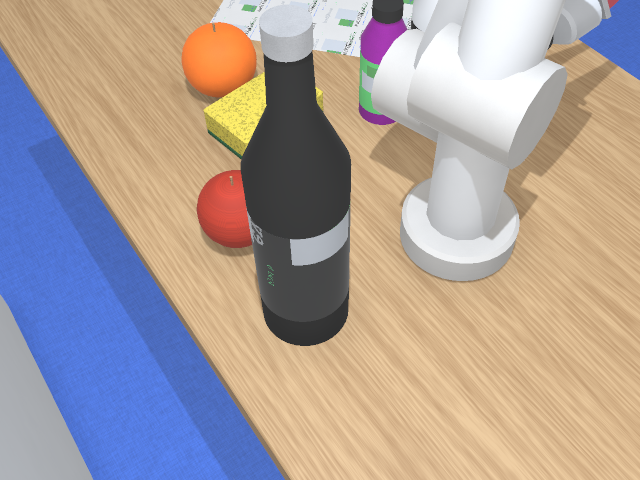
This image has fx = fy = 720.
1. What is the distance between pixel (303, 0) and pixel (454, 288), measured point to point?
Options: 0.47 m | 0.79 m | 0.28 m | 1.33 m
0.47 m
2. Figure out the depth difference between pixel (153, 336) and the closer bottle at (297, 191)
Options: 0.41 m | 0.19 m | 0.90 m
0.90 m
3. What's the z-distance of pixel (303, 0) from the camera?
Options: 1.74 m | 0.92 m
0.92 m
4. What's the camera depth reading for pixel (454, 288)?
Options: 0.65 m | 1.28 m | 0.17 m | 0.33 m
0.65 m
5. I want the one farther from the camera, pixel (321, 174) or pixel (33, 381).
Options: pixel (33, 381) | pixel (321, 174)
pixel (33, 381)
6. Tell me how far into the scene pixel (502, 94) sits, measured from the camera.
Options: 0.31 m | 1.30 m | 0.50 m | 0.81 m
0.50 m
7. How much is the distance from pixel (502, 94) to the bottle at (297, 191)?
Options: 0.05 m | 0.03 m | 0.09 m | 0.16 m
0.16 m
